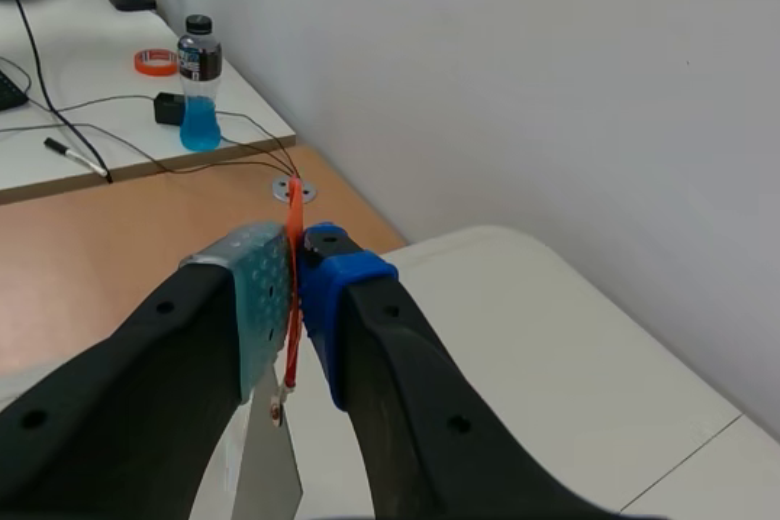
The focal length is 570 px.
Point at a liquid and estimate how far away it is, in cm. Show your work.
Pixel: (199, 128)
Edges: (200, 97), (200, 151)
Size in pixels = 151 - 97 = 54 px
True size ≈ 9.2 cm
Depth = focal length * true size / size in pixels = 570 * 9.2 / 54 = 97.1 cm
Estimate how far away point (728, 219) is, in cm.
49.8
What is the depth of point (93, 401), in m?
0.066
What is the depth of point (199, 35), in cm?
87.4
